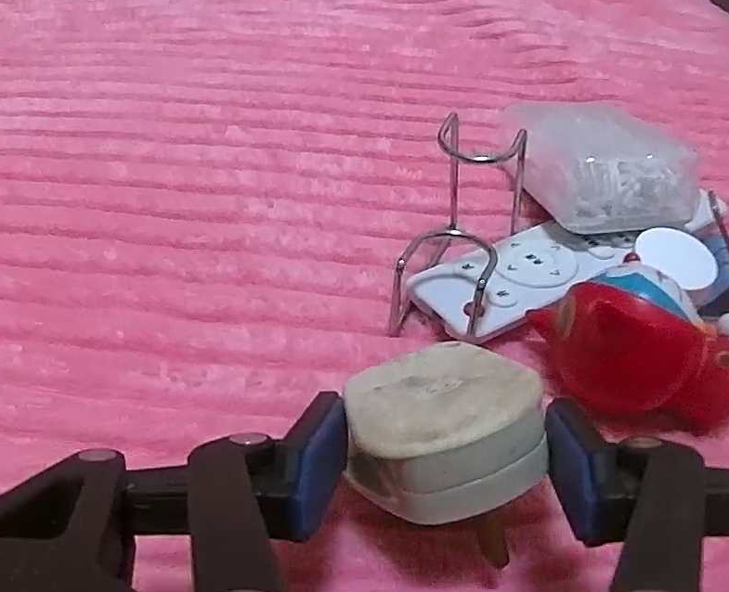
camera to the white remote at (x=514, y=286) distance pls
Tell me briefly. I'd estimate 22.6 cm.
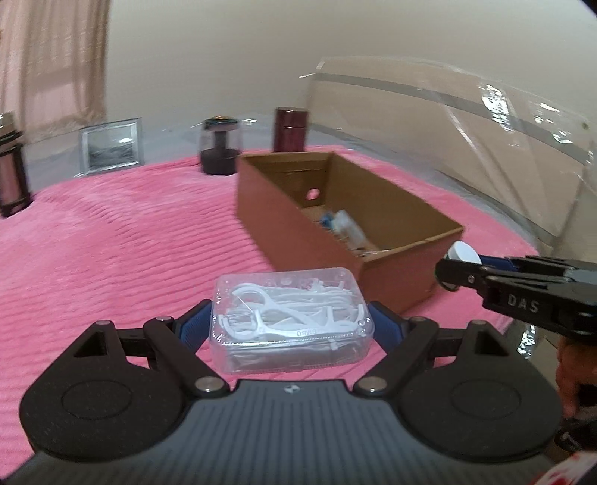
camera to the surface at (x=338, y=130) distance pls
Tell me briefly. I'd estimate 149.4 cm.
